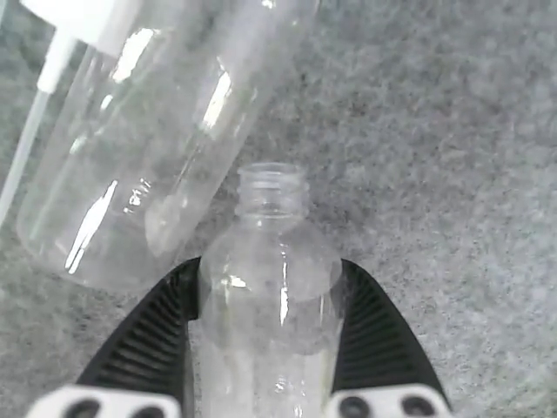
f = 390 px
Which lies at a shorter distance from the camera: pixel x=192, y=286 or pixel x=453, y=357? pixel x=192, y=286
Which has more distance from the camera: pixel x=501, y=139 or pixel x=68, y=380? pixel x=68, y=380
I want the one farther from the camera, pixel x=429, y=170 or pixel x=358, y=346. pixel x=429, y=170
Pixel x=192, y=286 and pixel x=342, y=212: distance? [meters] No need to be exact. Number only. 0.06
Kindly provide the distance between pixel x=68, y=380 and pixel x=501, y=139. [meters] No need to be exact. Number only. 0.19
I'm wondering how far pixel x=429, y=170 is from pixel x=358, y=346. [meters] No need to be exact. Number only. 0.07
